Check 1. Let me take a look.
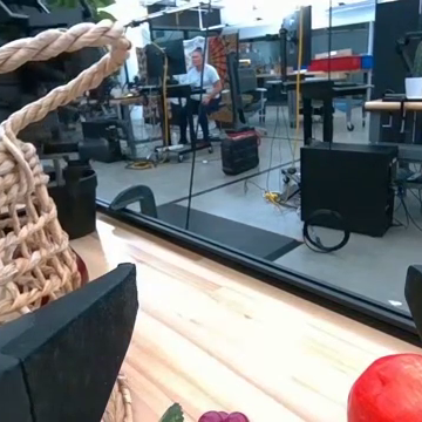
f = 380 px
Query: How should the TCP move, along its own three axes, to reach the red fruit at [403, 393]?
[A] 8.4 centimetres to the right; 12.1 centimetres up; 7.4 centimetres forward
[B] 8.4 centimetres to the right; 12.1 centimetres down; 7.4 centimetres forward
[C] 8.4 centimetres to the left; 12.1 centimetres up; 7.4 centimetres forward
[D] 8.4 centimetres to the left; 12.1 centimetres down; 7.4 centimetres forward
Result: [B]
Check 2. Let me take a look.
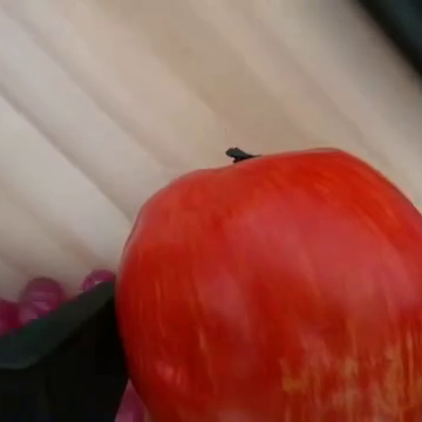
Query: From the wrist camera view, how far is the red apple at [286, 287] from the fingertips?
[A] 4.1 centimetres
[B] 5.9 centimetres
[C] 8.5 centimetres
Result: [A]
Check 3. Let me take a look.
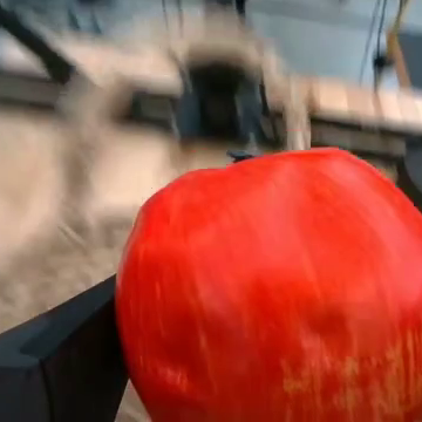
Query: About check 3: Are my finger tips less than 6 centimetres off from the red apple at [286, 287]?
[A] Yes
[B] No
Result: [A]
